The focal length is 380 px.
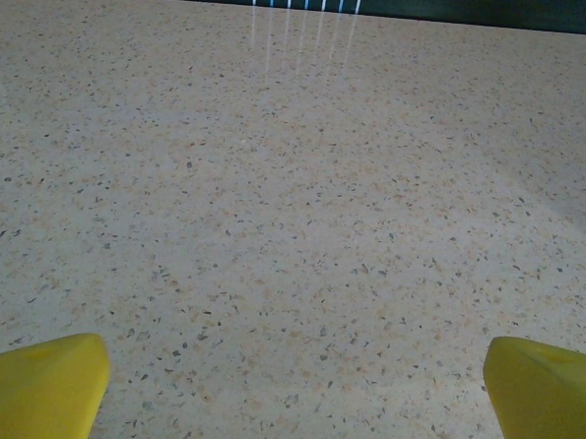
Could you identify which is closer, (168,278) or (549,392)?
(549,392)

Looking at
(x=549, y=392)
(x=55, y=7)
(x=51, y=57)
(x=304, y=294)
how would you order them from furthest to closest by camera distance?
(x=55, y=7), (x=51, y=57), (x=304, y=294), (x=549, y=392)

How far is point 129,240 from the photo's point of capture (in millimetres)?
194

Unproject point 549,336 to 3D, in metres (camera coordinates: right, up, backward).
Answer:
(0.124, -0.057, -0.186)

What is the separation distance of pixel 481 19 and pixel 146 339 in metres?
0.47

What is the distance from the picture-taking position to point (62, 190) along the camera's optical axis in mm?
210

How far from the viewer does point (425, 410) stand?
0.16m

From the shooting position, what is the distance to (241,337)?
0.553 feet

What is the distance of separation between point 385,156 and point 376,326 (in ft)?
0.41

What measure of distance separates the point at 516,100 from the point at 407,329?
0.25 m

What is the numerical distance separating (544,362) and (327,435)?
0.10 m

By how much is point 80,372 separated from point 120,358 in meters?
0.08

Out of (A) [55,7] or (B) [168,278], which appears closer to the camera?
(B) [168,278]

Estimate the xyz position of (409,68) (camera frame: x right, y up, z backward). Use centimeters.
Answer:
(10.5, 13.6, -34.3)

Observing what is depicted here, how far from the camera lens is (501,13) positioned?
1.387ft

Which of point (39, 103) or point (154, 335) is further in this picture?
point (39, 103)

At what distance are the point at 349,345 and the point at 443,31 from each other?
14.69 inches

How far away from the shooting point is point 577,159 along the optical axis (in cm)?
28.1

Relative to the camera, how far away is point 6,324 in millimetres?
161

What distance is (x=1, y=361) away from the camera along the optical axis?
76mm

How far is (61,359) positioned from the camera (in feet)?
0.26

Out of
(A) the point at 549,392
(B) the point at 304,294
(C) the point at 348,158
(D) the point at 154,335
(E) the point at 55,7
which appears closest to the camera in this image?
(A) the point at 549,392

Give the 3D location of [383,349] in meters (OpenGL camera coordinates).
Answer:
(0.041, -0.058, -0.172)
